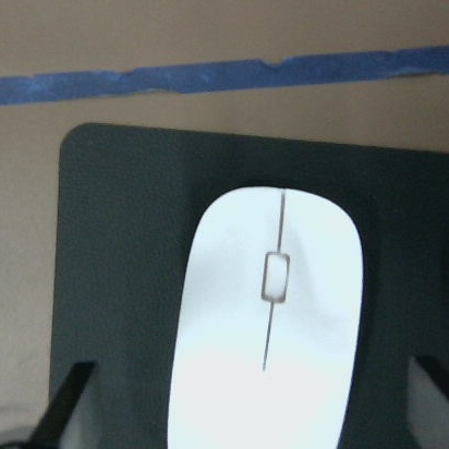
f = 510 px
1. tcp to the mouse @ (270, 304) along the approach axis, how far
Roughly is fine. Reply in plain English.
The gripper's remaining advance to be level with the mouse @ (270, 304) is 0.01m.
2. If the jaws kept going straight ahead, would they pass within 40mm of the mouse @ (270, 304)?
yes
